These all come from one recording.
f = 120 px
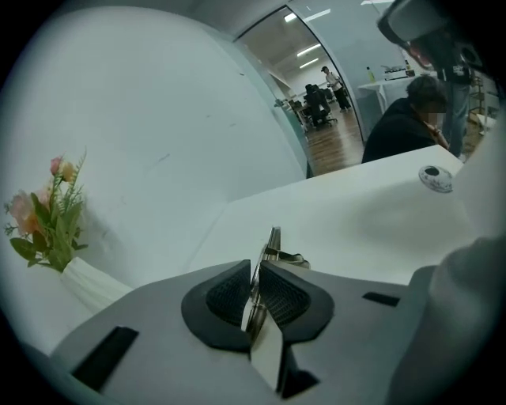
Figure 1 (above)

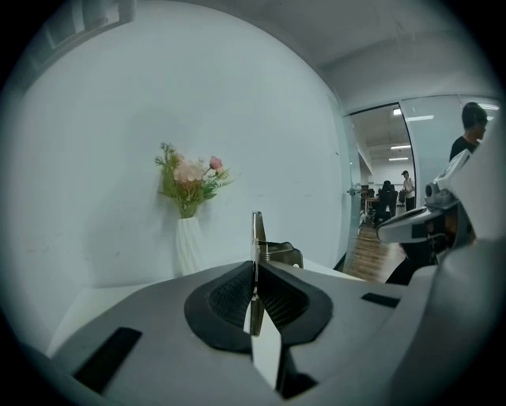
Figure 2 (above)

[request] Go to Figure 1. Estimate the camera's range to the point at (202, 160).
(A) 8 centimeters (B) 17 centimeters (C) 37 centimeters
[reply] C
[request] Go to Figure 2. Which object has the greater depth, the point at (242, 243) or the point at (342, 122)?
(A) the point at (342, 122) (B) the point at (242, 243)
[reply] A
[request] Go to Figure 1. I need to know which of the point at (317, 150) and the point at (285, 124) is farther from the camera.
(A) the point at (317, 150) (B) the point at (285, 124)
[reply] A
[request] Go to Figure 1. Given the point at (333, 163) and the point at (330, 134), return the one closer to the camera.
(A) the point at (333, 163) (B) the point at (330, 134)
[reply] A
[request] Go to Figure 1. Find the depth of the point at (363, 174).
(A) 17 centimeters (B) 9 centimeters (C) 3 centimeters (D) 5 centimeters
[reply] A
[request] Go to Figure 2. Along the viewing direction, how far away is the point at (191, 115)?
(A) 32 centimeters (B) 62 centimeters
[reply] A
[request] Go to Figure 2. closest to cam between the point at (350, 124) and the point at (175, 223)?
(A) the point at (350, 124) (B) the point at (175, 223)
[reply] B
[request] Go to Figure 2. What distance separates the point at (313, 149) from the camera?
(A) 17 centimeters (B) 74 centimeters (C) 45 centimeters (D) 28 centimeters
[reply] B
